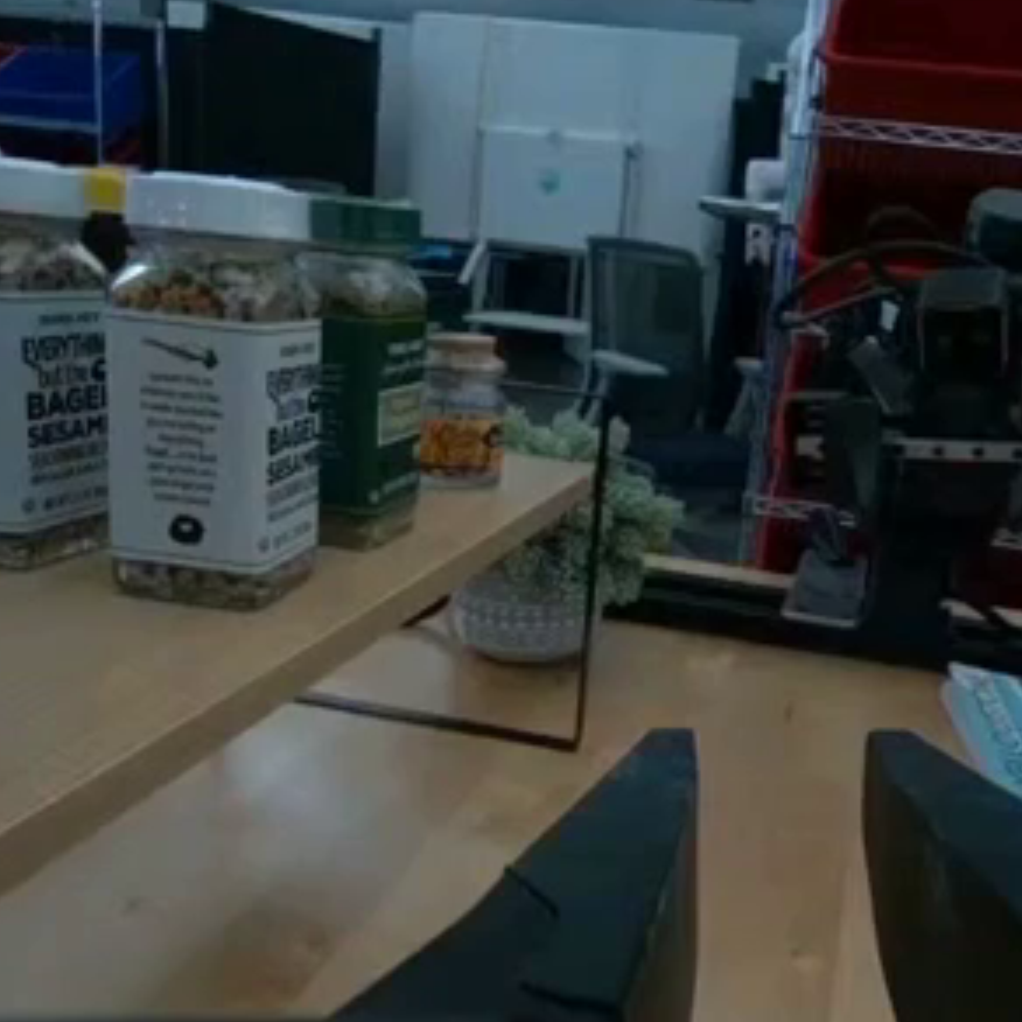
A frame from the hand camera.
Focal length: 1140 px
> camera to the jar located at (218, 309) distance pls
Looks like 271 mm.
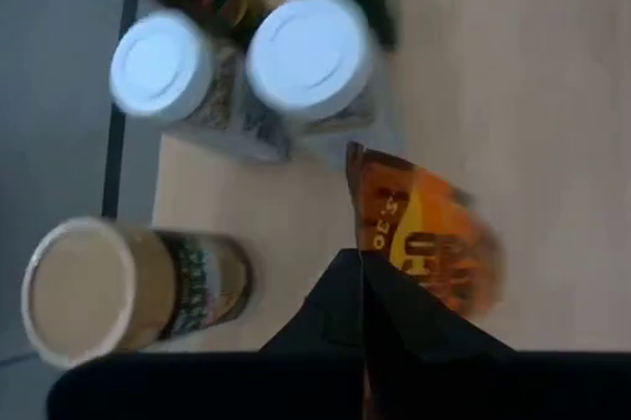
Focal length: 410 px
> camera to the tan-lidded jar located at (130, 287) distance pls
Looks like 149 mm.
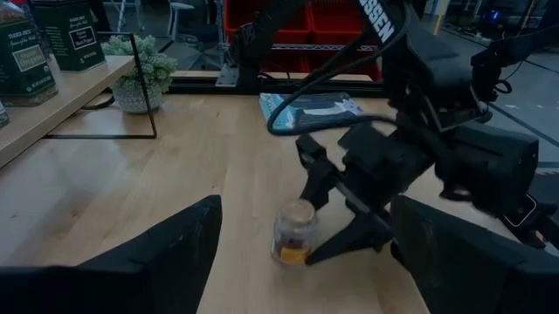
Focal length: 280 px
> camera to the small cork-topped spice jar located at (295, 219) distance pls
Looks like 248 mm.
